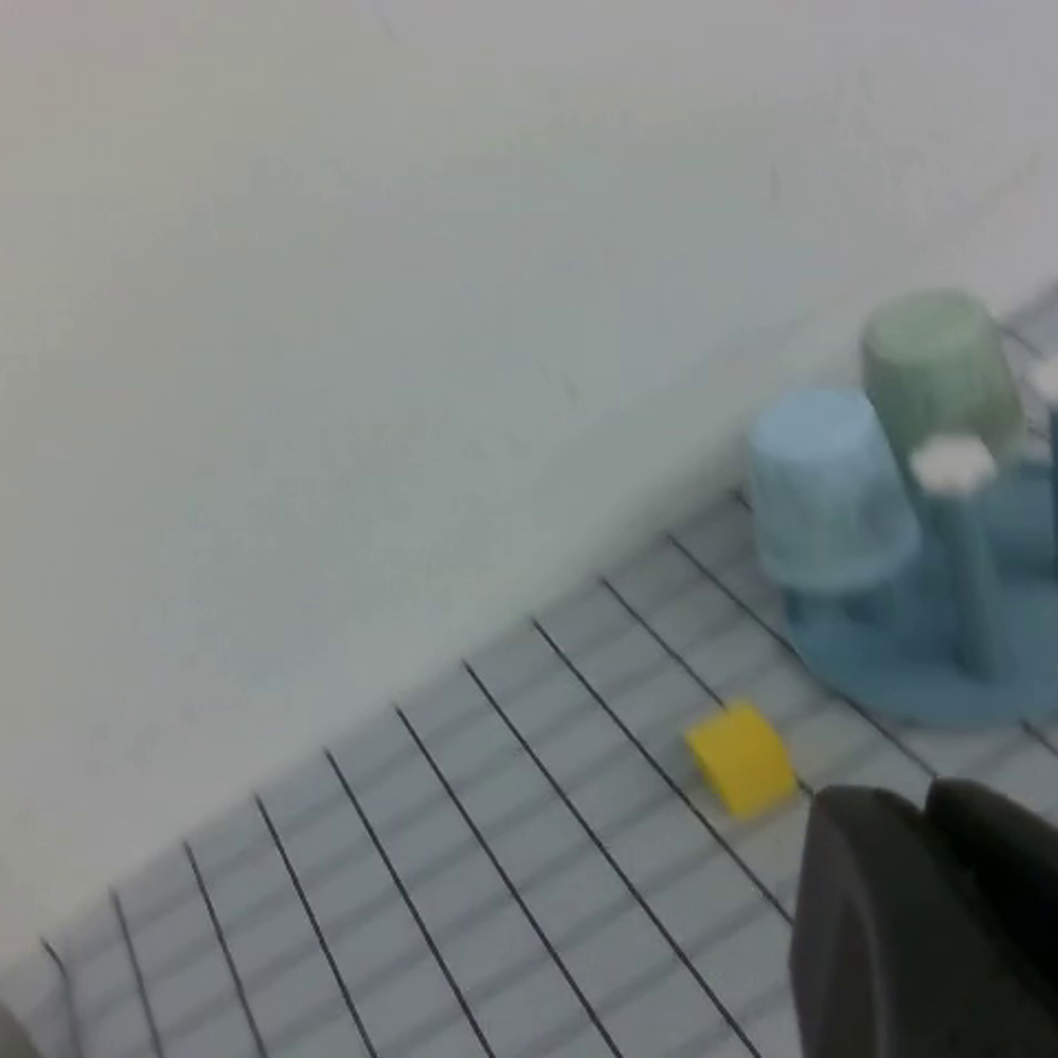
Query: What would you say the width of the yellow block at (743,759) is? Measure in cm. Don't use digits.
Result: Four centimetres
